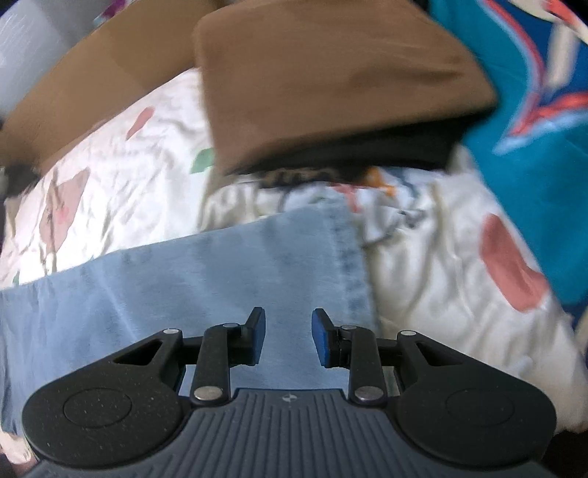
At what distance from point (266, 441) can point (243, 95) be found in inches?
10.12

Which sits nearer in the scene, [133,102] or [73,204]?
[73,204]

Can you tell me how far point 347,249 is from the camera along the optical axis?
8.02 inches

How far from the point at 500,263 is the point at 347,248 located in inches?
5.59

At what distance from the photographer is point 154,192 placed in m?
0.308

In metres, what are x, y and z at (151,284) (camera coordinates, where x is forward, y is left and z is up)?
(0.241, 0.137, -0.034)

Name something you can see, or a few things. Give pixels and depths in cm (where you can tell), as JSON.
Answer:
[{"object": "folded brown garment", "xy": [331, 77], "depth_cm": 19.9}, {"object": "teal printed garment", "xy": [533, 129]}]

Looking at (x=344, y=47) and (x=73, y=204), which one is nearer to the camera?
(x=344, y=47)

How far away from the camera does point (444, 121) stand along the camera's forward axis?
0.195 m

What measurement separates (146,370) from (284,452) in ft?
0.141

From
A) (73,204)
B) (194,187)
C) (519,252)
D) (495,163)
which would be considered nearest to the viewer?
(495,163)

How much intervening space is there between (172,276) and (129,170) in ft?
0.736

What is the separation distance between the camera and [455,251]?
19.9 centimetres

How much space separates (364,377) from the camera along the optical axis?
2.49 inches

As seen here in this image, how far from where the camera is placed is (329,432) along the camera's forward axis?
4.5 centimetres

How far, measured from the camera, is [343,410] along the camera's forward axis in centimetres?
5.1

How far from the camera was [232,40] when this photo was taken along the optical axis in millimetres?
219

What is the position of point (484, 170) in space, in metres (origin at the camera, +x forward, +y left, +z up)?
(0.166, -0.150, 0.062)
